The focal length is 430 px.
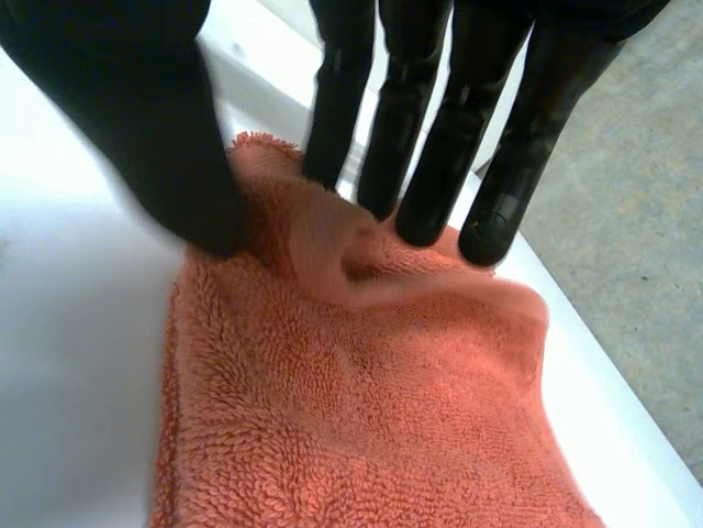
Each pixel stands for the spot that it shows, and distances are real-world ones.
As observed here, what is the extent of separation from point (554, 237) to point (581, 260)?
0.062m

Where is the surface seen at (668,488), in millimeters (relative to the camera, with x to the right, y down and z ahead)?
(314, 224, 420)

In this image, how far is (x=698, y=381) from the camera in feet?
1.695

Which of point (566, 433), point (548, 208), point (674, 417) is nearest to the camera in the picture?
point (566, 433)

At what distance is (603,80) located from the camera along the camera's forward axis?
0.735 meters

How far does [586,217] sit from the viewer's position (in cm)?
68.1

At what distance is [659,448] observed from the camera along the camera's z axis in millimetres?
480

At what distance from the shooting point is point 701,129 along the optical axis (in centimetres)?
60.0

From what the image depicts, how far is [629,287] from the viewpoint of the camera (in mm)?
603

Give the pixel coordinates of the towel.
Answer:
(363, 408)

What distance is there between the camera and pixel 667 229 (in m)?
0.591

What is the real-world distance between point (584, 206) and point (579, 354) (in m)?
0.284

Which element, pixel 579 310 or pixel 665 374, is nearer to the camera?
pixel 665 374

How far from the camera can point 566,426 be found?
0.365 meters

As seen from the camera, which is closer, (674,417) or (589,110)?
(674,417)

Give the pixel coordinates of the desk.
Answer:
(66,364)

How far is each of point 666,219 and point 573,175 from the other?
0.163 m

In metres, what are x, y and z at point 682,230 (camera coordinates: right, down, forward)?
(0.452, -0.040, 0.577)

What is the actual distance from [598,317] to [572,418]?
29.3cm
